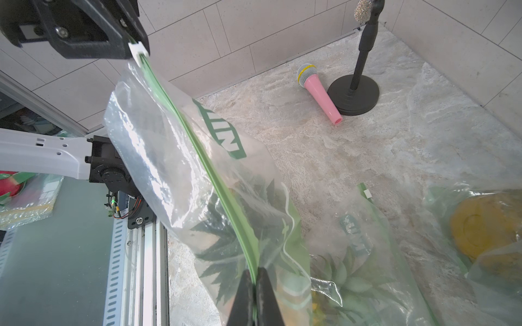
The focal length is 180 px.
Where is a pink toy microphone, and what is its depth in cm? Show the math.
Pixel: (308, 80)
Opposite edges: (302, 65), (332, 122)
Apparent size = √((332 − 302)² + (122 − 65)²) = 64 px
Real size ≈ 16.5 cm
Depth = focal length × real size / apparent size = 180 × 16.5 / 64 = 46.4 cm
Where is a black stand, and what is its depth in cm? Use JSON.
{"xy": [354, 90], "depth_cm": 43.7}
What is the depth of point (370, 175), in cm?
36.8
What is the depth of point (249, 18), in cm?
52.7
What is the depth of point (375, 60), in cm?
48.8
